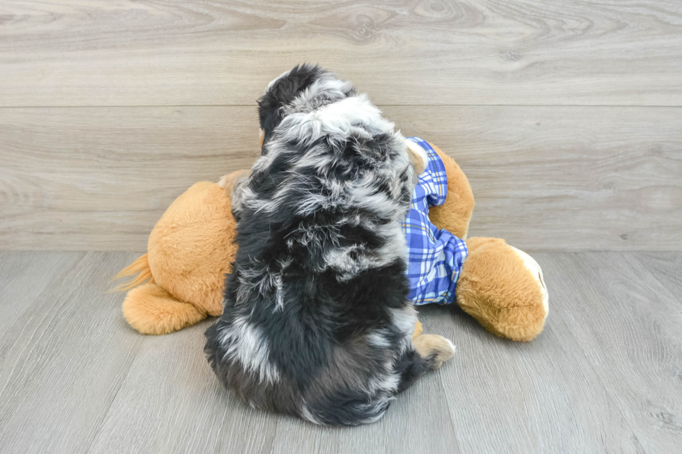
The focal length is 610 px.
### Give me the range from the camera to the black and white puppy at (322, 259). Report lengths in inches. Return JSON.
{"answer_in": 20.7}

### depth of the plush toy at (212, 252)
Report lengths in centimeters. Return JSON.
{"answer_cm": 63.8}

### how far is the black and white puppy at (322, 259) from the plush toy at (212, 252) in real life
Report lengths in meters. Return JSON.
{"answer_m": 0.164}

